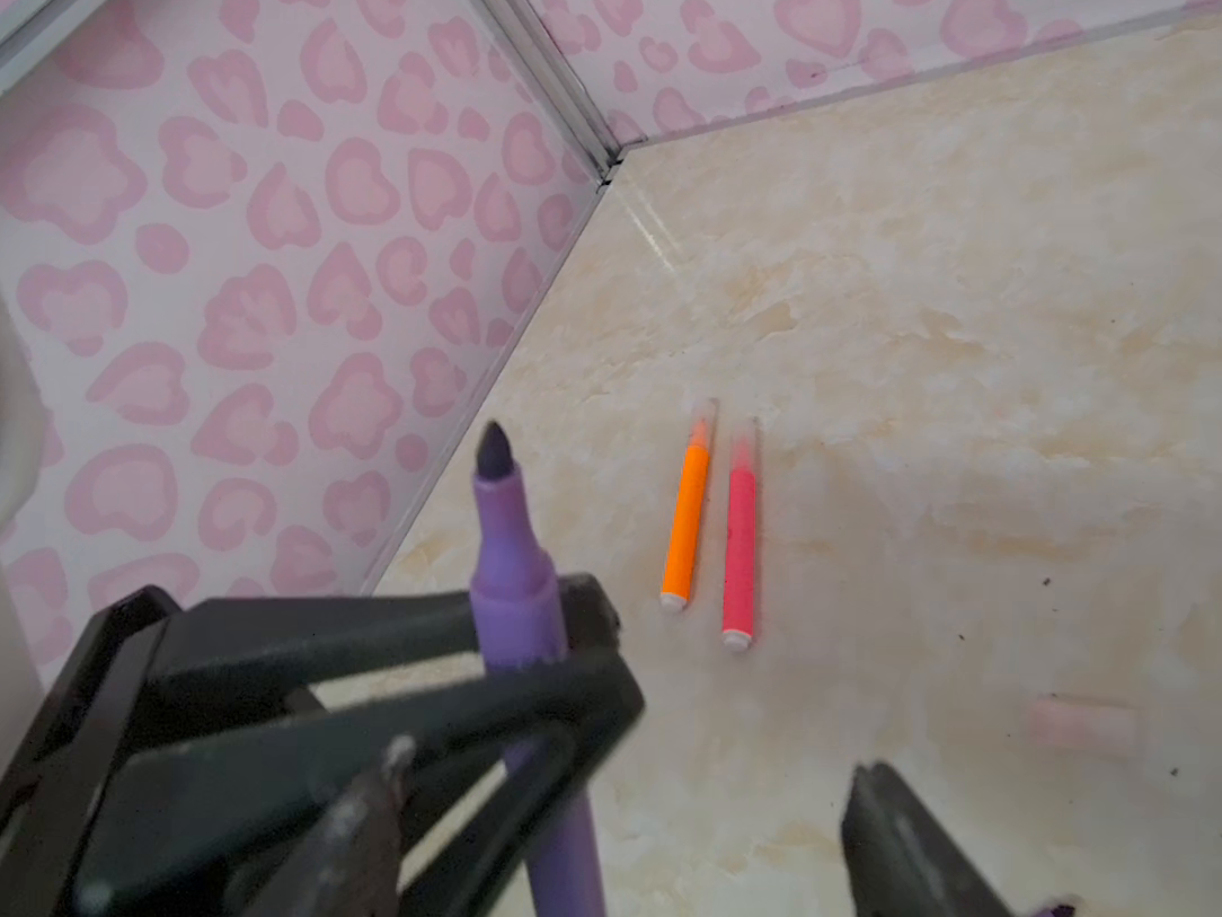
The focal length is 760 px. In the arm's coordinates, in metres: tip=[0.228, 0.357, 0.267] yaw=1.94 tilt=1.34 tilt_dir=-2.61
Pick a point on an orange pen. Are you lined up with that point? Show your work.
Orange pen: at (688, 520)
Where the gripper would land if it went straight down: below the picture
Error right in the picture ≈ -0.109 m
Error up in the picture ≈ 0.237 m
Picture right, in the arm's axes = (cos(yaw), sin(yaw)) = (cos(1.94), sin(1.94)) = (-0.361, 0.933)
Picture up, in the arm's axes = (-sin(yaw), cos(yaw)) = (-0.933, -0.361)
Move = error right × picture right + error up × picture up = -0.109 × (-0.361, 0.933) + 0.237 × (-0.933, -0.361) = (-0.182, -0.187) m
Goal = tip + move = (0.228, 0.357) + (-0.182, -0.187) = (0.046, 0.170) m
Length of the move = √((-0.182)² + (-0.187)²) = 0.261 m
Lined up (within 0.02 m)? 0.261 ≥ 0.02, so no
